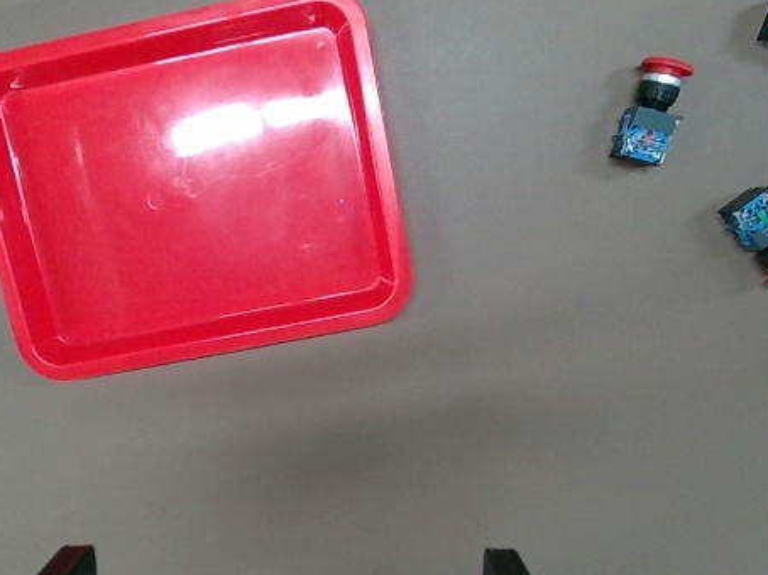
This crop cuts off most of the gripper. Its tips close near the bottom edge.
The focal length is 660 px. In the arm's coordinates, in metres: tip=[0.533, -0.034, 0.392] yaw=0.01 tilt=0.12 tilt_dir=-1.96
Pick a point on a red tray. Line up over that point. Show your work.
Red tray: pixel (185, 181)
Spot straight below the gripper: (342, 299)
Gap right in the picture: about -0.129 m
Gap up in the picture: about 0.097 m
Picture right, in the arm's axes = (cos(yaw), sin(yaw)) = (cos(0.01), sin(0.01)) = (1.000, 0.010)
Picture up, in the arm's axes = (-sin(yaw), cos(yaw)) = (-0.010, 1.000)
Move = gap right * picture right + gap up * picture up = -0.129 * (1.000, 0.010) + 0.097 * (-0.010, 1.000) = (-0.130, 0.096) m
Target = tip + move = (0.533, -0.034) + (-0.130, 0.096) = (0.403, 0.062) m
Distance to move = sqrt((-0.130)^2 + 0.096^2) = 0.162 m
Lined up before the move (within 0.02 m)? 0.162 >= 0.02, so no
